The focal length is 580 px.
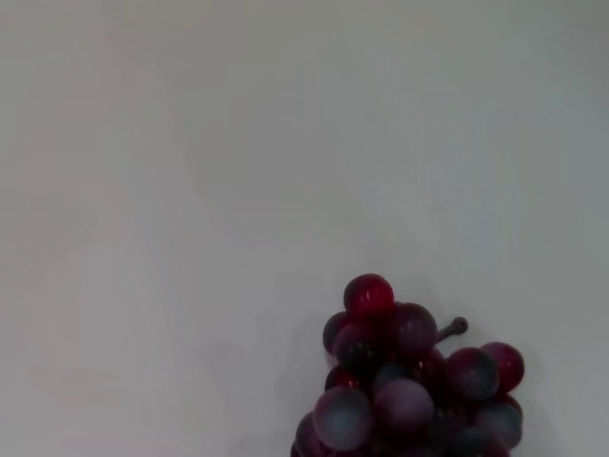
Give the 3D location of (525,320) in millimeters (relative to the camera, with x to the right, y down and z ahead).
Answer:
(121, 48, 311)

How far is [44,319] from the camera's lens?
33.2 cm

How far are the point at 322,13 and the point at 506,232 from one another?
19.3 cm

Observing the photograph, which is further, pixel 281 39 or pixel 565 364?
pixel 281 39

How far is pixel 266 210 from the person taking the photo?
1.132 ft

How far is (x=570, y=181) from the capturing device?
1.114 feet

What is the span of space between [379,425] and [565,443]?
4.77 inches

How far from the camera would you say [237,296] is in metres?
0.326

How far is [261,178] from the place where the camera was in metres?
0.353

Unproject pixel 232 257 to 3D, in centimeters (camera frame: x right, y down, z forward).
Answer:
(-3.8, 1.5, 33.5)

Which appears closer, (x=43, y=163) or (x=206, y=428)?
(x=206, y=428)

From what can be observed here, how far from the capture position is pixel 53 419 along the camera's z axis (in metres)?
0.309

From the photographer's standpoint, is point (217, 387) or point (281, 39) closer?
point (217, 387)

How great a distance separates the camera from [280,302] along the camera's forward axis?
1.059 ft

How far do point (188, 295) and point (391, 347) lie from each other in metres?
0.129

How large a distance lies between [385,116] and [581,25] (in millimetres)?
143

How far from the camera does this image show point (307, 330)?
1.034 ft

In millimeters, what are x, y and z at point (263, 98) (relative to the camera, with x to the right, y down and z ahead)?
(-23, -86, 376)

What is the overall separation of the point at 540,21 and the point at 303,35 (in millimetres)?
155

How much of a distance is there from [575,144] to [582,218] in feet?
0.158

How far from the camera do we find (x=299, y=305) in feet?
1.054
